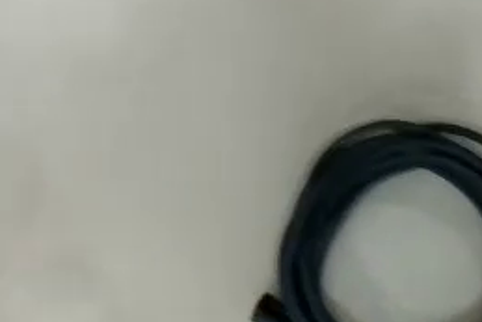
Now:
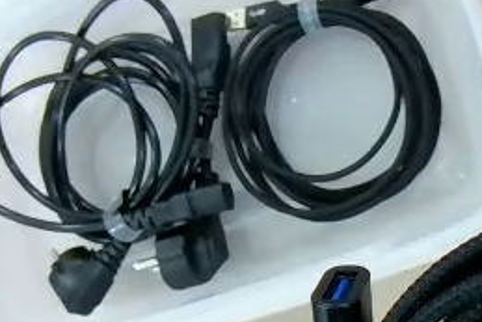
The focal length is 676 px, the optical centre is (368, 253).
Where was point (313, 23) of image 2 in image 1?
out of view
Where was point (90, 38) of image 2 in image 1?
out of view
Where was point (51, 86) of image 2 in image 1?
out of view
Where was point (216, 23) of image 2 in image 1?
out of view
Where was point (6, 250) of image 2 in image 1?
out of view
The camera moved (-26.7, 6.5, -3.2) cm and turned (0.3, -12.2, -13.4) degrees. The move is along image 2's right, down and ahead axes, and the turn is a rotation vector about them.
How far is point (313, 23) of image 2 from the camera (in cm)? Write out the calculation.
Match in image 1: out of view, so can't triangulate
Depth by eye ≈ 35.9 cm
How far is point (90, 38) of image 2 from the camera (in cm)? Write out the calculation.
Match in image 1: out of view, so can't triangulate
Depth by eye ≈ 38.9 cm
